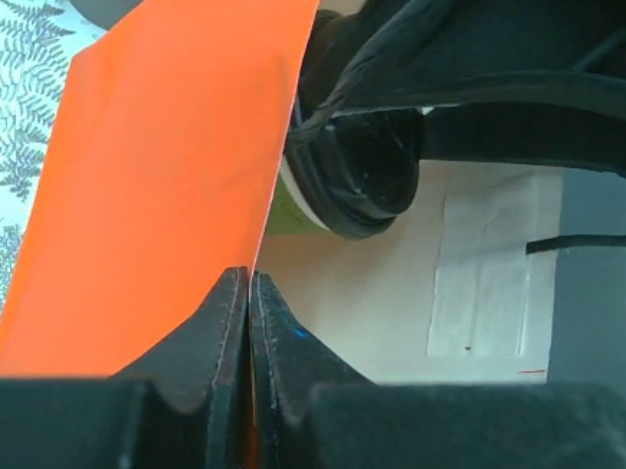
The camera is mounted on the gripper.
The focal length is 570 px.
- the orange paper bag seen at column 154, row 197 distance (gripper tips) (meters): 0.05
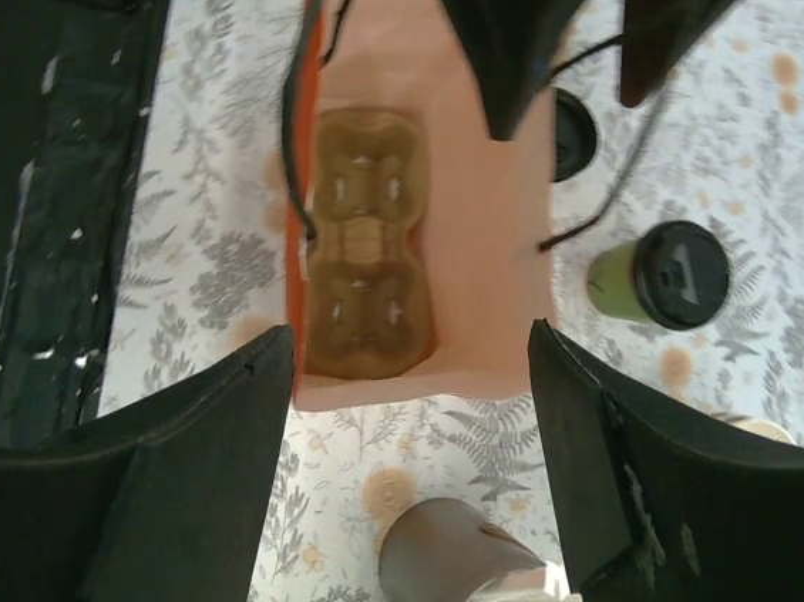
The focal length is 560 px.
- the black lid seen at column 680, row 271 distance (gripper tips) (meters): 0.36
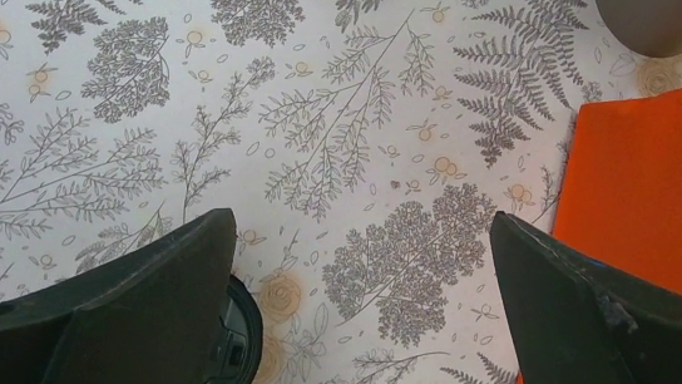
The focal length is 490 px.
- the round black plastic lid distance (gripper tips) (meters): 0.19
